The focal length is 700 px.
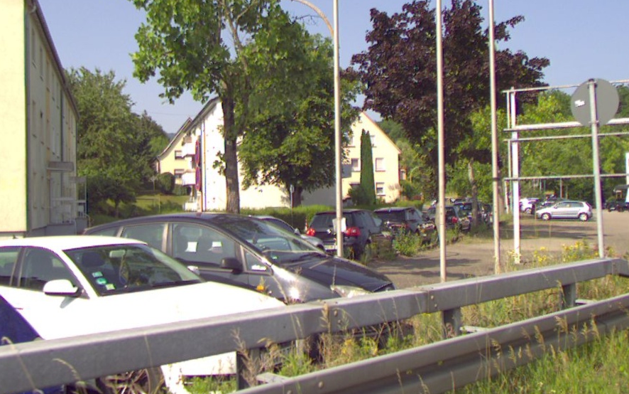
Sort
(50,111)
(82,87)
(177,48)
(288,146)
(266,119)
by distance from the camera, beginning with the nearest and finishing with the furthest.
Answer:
(177,48) → (50,111) → (288,146) → (266,119) → (82,87)

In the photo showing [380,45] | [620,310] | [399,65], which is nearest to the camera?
[620,310]

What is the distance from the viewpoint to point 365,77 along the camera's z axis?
2933 centimetres

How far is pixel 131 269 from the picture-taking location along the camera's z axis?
740 cm

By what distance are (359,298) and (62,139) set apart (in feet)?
119

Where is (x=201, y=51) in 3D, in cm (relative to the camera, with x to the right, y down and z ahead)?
(-190, -237, 1180)

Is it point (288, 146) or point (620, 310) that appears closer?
point (620, 310)

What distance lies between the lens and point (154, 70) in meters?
11.5

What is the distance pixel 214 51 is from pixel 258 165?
105 ft

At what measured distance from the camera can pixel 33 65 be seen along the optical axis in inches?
997

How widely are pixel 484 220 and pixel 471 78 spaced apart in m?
12.1

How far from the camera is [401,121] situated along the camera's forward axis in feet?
96.9

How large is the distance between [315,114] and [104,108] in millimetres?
25479

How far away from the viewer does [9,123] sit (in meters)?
22.5

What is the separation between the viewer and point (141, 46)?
1150 cm

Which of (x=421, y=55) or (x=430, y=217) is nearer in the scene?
(x=421, y=55)

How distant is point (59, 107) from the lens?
37.7 m

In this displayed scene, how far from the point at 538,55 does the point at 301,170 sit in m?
19.1

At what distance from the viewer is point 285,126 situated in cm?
4500

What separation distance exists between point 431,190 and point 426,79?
5061 millimetres

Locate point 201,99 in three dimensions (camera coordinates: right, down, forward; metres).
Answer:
(-1.81, -1.50, 11.10)

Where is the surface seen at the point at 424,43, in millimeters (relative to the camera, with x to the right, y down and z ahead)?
(4422, -6057, 30084)

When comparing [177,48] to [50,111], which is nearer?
[177,48]
